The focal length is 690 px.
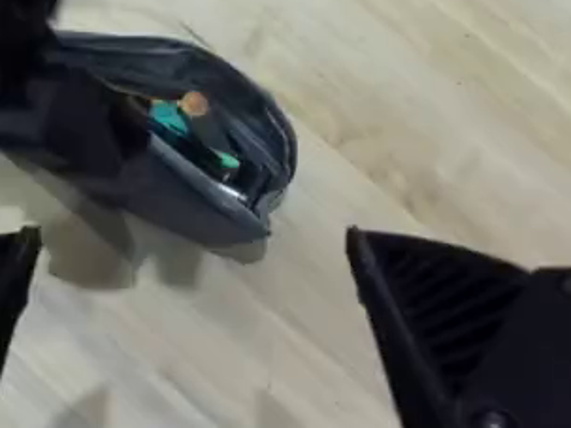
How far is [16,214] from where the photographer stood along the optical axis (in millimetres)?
488

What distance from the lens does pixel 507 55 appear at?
655mm

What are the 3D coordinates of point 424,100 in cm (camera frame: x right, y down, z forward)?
(11.8, -9.8, 61.5)

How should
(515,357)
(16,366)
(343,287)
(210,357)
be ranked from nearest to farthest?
(515,357), (16,366), (210,357), (343,287)

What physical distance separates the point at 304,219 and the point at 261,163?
0.211 feet

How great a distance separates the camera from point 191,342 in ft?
1.635

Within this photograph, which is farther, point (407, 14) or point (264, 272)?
point (407, 14)

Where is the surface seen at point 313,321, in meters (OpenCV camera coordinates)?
(0.020, 0.080, 0.529)

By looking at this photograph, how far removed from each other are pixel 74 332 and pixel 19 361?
0.041 metres

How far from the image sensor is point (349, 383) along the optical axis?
52.3 cm

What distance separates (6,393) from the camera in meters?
0.452

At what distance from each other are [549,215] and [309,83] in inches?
8.96

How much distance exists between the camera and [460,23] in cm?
65.1

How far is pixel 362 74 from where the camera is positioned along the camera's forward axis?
0.606 m

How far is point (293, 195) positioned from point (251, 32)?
0.149 meters

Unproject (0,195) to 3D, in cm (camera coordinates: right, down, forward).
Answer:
(-21.1, -1.4, 48.9)

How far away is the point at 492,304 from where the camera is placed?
14.8 centimetres

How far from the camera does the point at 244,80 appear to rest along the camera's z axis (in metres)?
0.464

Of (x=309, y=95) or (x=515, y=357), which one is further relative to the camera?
(x=309, y=95)

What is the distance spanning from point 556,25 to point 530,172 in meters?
0.160

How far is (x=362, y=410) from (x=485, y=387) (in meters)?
0.413

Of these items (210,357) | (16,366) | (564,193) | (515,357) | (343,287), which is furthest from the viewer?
(564,193)

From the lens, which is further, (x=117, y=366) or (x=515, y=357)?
(x=117, y=366)
